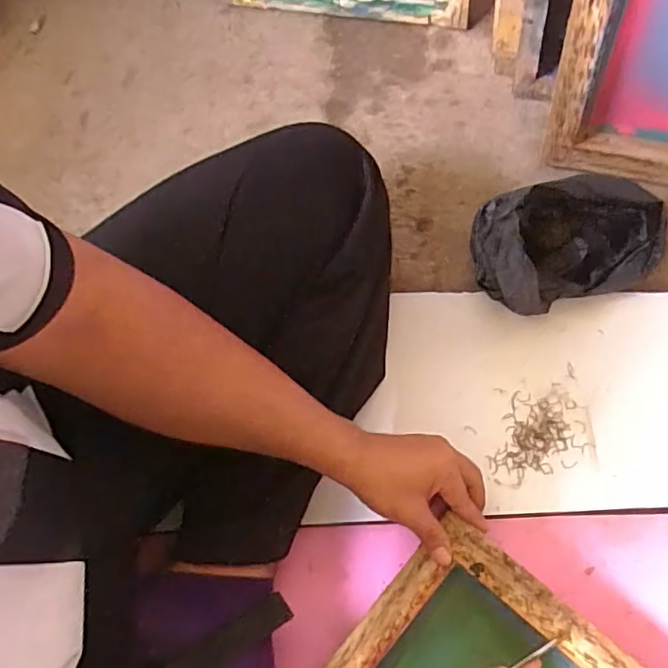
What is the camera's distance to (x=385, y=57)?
30.31 inches

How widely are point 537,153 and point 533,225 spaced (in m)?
0.171

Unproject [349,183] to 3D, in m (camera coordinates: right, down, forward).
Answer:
(0.019, -0.143, 0.551)

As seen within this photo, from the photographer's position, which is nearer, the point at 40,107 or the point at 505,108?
the point at 505,108

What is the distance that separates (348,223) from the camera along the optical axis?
56.0 centimetres

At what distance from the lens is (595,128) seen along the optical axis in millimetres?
619

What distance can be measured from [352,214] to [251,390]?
0.691ft

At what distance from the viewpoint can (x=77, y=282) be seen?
1.248 feet

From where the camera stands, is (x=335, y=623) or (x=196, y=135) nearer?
(x=335, y=623)

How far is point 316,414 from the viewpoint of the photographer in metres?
0.478

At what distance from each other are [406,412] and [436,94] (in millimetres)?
424

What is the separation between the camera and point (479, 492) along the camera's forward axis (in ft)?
1.710

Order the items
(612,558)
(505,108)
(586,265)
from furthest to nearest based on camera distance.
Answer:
(505,108) > (586,265) > (612,558)

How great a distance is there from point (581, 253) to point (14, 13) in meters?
0.811

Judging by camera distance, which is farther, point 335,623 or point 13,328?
point 335,623

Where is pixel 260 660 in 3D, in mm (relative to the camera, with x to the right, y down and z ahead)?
(-55, 269, 487)

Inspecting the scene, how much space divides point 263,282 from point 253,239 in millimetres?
42

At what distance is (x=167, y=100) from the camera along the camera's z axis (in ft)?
2.505

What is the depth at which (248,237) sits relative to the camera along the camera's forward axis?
56.2 cm

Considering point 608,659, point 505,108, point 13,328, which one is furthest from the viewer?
point 505,108

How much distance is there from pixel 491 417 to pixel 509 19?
47.2 cm

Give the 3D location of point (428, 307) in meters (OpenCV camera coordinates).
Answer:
(0.106, -0.029, 0.608)

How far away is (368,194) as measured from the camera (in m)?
0.554
